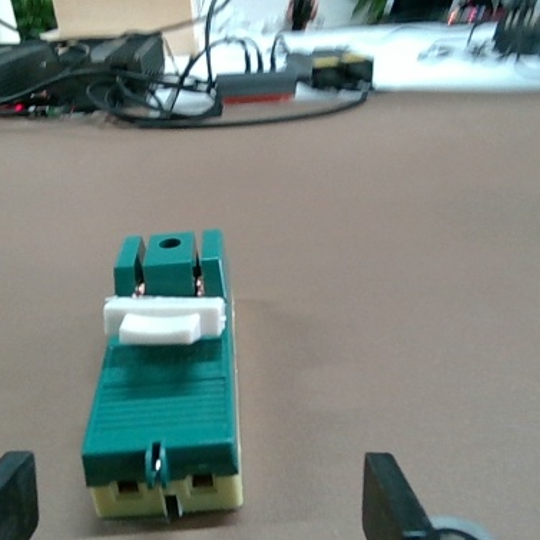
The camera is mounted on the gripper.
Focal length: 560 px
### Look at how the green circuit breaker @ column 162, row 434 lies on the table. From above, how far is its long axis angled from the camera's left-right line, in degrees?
About 84 deg.

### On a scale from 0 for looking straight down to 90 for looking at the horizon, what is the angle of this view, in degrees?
About 61 deg.

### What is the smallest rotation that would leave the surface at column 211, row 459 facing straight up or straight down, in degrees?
About 82 deg.

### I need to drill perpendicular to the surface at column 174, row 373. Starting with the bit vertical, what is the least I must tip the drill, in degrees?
About 3 deg.

